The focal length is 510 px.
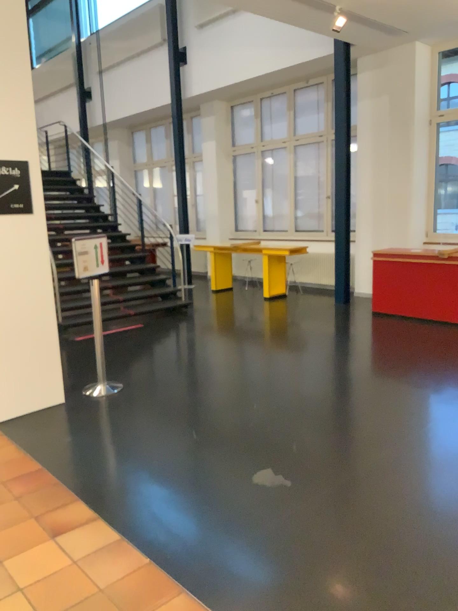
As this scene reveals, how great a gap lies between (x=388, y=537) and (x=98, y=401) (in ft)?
8.46

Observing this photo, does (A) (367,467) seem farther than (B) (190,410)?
No

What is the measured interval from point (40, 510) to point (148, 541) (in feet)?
2.23

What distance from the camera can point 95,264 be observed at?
4445 mm

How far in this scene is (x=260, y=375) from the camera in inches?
184

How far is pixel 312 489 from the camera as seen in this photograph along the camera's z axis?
2820 mm

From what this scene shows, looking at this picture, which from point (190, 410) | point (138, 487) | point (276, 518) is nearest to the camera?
point (276, 518)

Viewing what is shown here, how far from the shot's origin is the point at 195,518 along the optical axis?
2598mm

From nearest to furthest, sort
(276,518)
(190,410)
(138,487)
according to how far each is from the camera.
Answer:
(276,518) < (138,487) < (190,410)

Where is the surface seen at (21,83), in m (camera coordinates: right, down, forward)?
(-1.55, -1.62, 3.85)

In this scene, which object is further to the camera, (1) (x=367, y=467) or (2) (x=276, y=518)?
(1) (x=367, y=467)

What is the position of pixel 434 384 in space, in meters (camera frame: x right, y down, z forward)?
(1.74, 0.72, 4.32)

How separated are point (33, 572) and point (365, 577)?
4.70 ft

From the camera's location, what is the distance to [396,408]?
3861mm

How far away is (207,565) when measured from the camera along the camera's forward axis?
225 cm

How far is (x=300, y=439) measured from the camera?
343 cm

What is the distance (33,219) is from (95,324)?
0.98m

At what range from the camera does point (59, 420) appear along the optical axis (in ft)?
12.8

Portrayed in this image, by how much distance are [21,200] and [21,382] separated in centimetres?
142

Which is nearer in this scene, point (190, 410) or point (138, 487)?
point (138, 487)

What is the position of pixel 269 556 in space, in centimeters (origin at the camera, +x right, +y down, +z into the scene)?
(19, 115, 229)

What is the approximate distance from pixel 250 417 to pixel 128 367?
1631 millimetres

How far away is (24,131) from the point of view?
3.85 m
